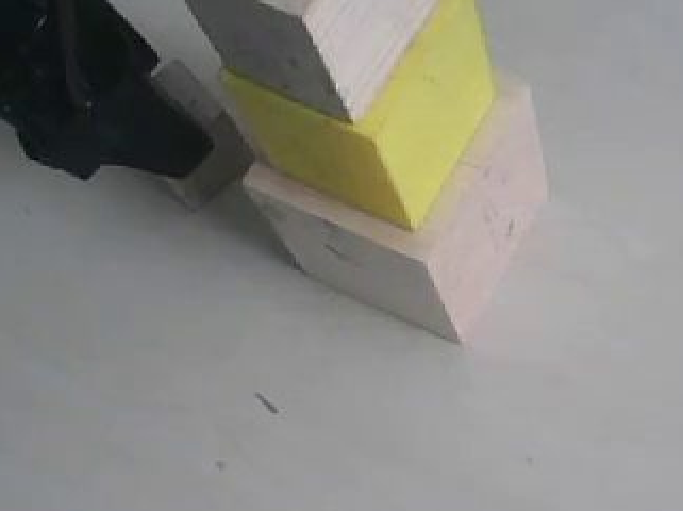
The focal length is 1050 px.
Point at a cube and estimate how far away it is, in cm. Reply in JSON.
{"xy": [309, 13], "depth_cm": 27.2}
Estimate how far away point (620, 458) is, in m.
0.405
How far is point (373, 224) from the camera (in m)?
0.372
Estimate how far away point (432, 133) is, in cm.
34.4
